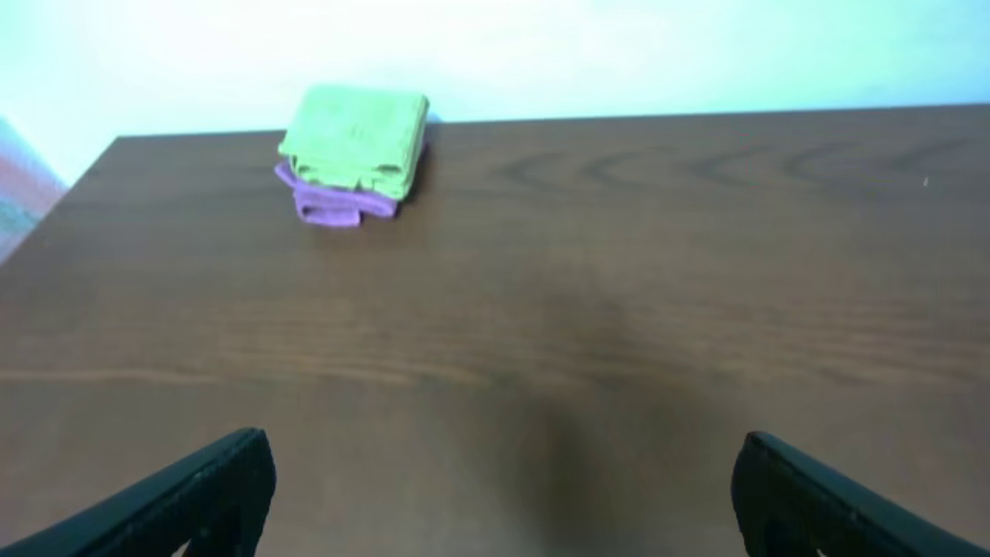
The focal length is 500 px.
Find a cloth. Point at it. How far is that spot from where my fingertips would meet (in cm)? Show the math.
Where the fingertips would meet: pixel (494, 457), depth: about 9.5 cm
Cloth: pixel (351, 144), depth: about 48.5 cm
Ahead = object depth - fingertip depth = 48.5 - 9.5 = 39.0 cm
Right of the fingertips: about -14.2 cm
Down from the fingertips: about -16.4 cm
Distance = sqrt(ahead^2 + right^2 + down^2) = sqrt(39.0^2 + (-14.2)^2 + (-16.4)^2) = 44.6 cm
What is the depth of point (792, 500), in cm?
7.6
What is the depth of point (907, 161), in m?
0.509
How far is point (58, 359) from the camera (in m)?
0.431
